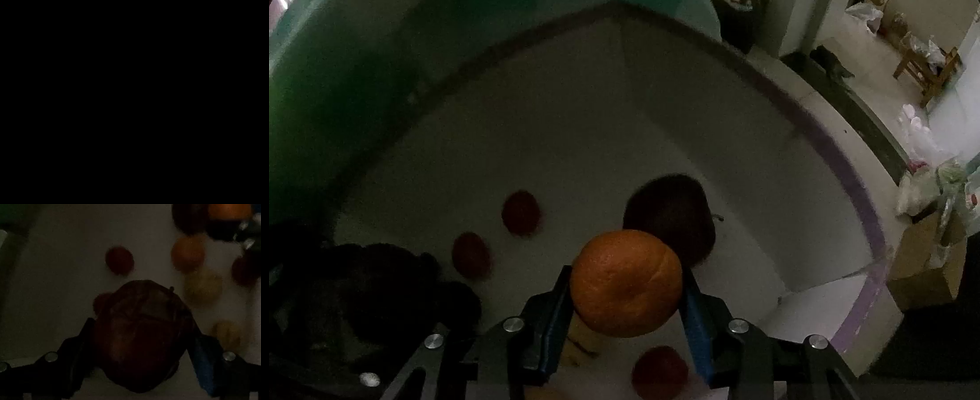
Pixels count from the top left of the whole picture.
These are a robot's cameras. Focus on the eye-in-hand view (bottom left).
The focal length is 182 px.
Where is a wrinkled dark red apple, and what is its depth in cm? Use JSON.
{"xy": [142, 333], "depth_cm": 8.1}
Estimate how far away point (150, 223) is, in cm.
24.3
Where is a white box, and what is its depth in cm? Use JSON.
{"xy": [71, 224], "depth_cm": 19.5}
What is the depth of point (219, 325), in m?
0.18
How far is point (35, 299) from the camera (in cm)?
16.0
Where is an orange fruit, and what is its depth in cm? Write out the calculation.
Pixel: (188, 253)
Opposite edges: (170, 256), (205, 252)
Size in the image = sqrt((205 - 170)**2 + (256 - 252)**2) = 35 px
Real size ~ 4.2 cm
Distance from the camera = focal length * real size / size in the image = 182 * 4.2 / 35 = 21.8 cm
